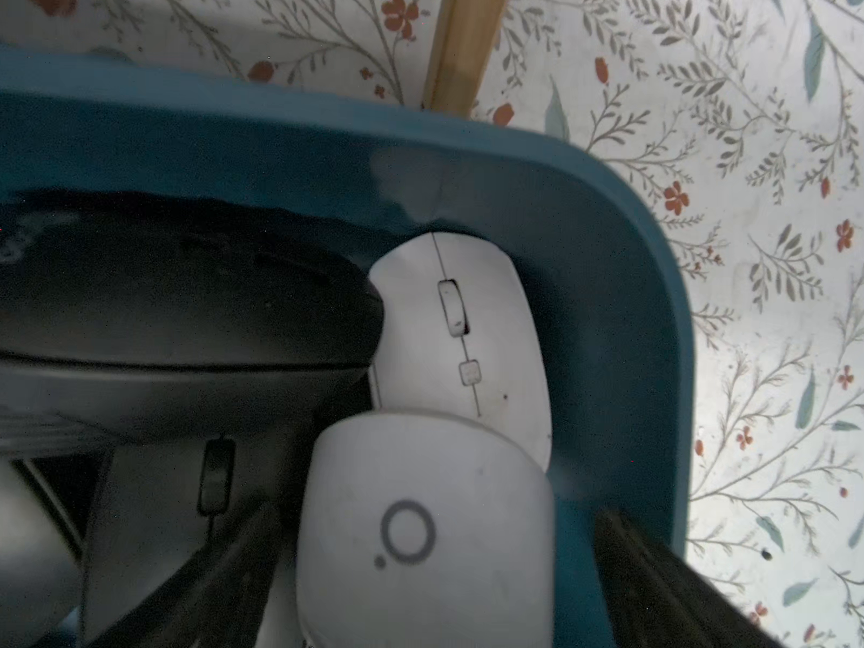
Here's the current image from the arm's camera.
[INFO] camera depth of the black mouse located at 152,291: 6.8 cm
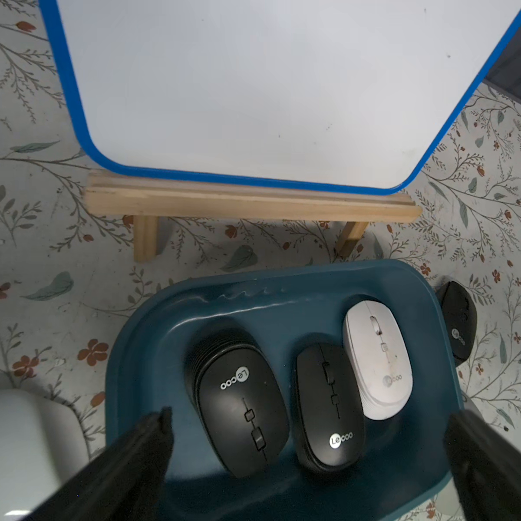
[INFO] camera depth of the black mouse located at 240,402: 20.5 cm
